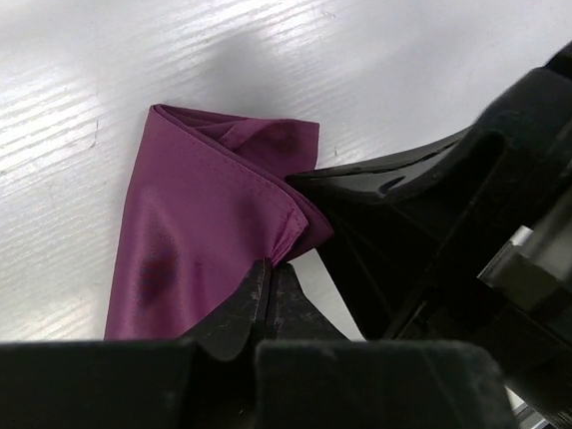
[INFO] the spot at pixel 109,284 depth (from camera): 186 millimeters.
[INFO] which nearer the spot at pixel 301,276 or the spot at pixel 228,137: The spot at pixel 228,137.
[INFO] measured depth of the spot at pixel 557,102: 68 millimeters.
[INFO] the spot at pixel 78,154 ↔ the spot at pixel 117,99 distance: 29 millimeters.
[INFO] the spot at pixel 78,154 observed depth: 168 millimeters.
